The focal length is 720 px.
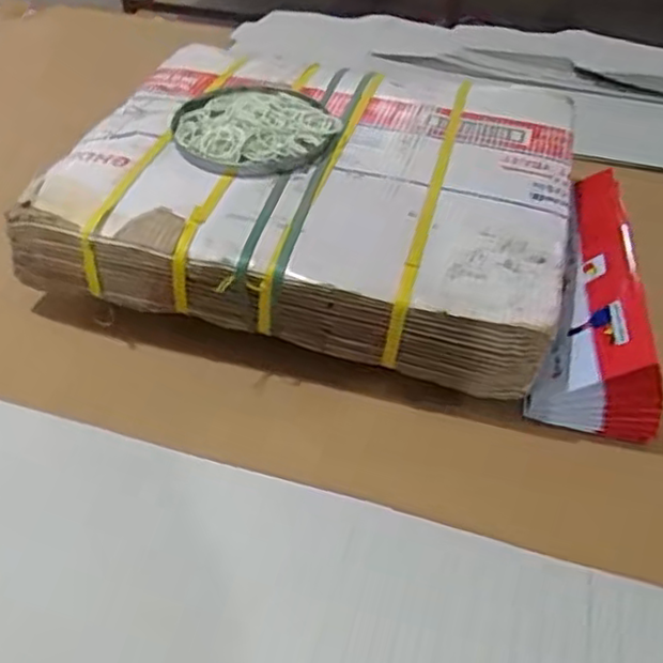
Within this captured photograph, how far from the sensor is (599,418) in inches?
24.76

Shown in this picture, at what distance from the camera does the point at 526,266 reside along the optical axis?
63.4cm

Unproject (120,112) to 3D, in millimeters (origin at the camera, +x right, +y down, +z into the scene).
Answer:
(-241, -250, 814)

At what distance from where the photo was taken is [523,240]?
25.61 inches

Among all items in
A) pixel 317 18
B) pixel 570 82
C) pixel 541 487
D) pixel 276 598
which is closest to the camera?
pixel 276 598

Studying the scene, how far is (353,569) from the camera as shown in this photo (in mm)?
511

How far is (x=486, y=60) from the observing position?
1182 mm

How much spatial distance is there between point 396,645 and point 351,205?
0.389 meters

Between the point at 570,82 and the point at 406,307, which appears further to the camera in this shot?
the point at 570,82

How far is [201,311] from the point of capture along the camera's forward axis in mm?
679

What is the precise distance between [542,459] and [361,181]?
0.313 meters

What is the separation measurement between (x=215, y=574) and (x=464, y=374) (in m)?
0.269

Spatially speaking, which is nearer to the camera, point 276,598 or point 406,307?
point 276,598

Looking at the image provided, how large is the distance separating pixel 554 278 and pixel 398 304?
0.450 feet

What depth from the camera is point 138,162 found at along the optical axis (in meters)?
0.725

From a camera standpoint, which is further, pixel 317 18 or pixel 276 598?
pixel 317 18

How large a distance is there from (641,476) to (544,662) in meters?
0.243

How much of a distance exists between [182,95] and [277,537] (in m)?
0.539

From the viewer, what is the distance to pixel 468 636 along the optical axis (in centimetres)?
47.5

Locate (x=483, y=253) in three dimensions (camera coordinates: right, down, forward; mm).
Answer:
(133, -68, 634)

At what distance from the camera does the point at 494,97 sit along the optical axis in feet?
2.935

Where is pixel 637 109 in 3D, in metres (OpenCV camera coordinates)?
(0.450, -0.327, 1.068)

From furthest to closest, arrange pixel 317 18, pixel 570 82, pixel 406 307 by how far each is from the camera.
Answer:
pixel 317 18, pixel 570 82, pixel 406 307
